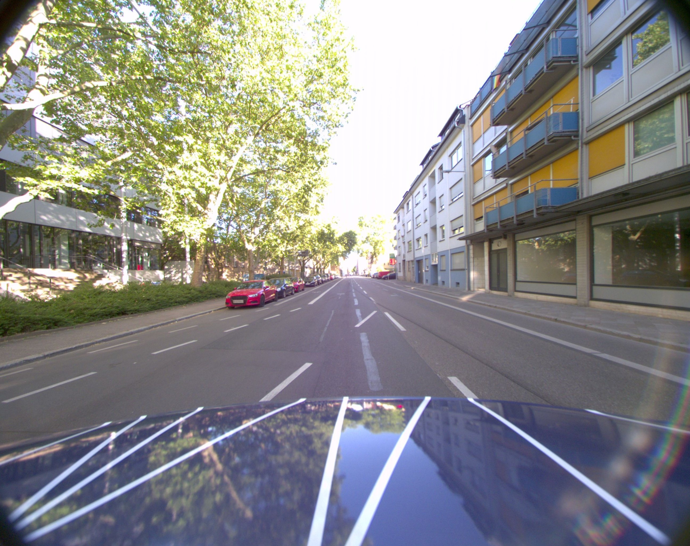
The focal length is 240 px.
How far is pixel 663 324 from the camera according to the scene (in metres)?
6.59

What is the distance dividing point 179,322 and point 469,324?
10.6 metres

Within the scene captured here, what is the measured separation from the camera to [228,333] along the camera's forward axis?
7404mm

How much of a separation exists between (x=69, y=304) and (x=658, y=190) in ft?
59.4

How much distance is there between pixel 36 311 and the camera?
26.3ft

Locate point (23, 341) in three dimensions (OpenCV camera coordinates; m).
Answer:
(-8.51, 1.73, 6.38)

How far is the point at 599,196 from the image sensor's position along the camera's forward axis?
844cm

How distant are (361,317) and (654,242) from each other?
1626 centimetres

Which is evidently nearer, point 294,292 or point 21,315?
point 21,315

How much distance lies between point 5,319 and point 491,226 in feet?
58.3

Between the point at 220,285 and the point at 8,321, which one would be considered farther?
the point at 220,285

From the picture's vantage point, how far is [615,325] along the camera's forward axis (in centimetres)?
672

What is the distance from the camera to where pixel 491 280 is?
14923mm

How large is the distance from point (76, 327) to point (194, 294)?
5.76 meters

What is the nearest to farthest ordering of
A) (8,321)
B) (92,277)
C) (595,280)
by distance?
(8,321)
(595,280)
(92,277)

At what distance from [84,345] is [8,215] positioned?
4133 mm

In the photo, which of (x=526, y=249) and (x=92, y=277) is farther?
(x=92, y=277)

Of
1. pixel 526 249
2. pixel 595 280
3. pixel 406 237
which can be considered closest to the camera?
pixel 595 280

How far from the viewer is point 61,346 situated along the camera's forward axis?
6.25m

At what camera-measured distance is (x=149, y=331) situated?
26.4 ft

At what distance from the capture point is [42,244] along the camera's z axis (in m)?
17.2

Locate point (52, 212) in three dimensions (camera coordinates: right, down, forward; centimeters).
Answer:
(-2134, -460, 1763)

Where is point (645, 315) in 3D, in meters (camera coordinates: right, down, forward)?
(8.88, 1.17, 7.19)
